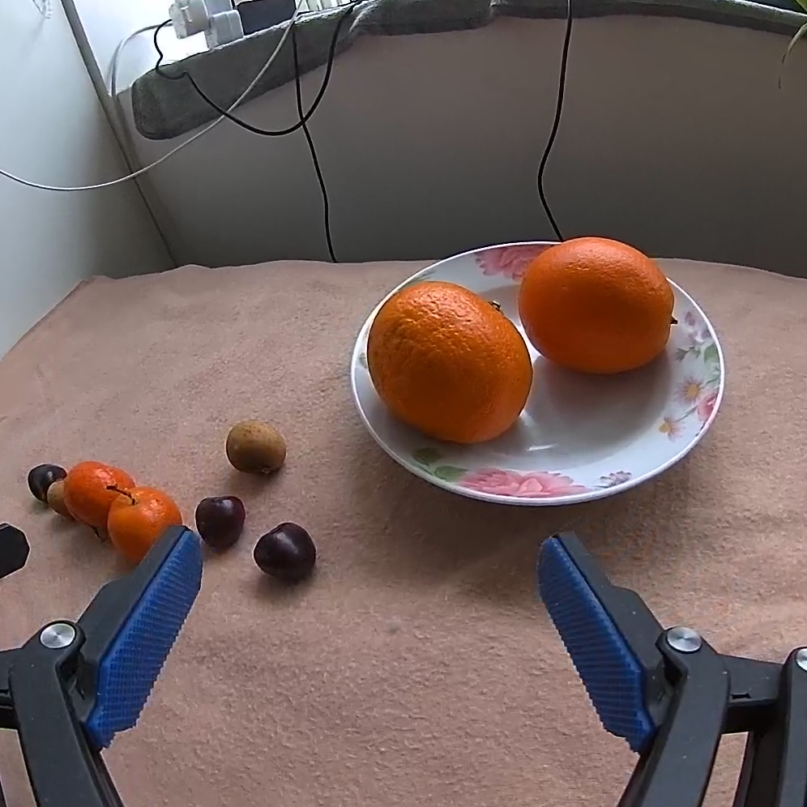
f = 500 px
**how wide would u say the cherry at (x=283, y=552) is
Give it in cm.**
2.5 centimetres

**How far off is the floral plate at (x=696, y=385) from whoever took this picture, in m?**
0.185 metres

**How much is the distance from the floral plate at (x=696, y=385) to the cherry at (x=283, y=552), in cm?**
19.0 centimetres

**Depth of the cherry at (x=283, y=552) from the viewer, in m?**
0.191 metres

